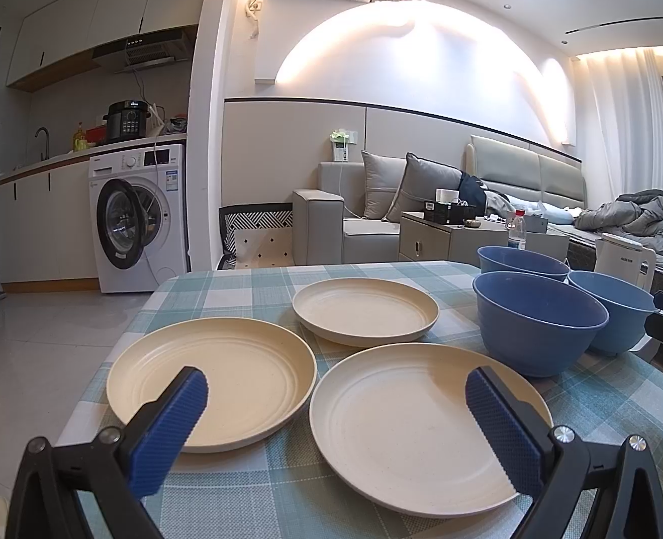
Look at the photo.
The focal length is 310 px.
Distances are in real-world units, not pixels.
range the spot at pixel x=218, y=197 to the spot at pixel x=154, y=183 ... 0.56 meters
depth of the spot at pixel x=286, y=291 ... 0.51 meters
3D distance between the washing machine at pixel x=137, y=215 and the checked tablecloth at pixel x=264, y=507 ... 1.46 meters
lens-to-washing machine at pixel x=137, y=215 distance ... 1.25 meters
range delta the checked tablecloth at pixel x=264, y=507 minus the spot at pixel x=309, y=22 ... -1.62 meters
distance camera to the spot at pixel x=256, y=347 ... 0.32 meters
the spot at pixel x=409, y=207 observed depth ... 1.81 meters
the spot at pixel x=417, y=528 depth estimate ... 0.13 meters
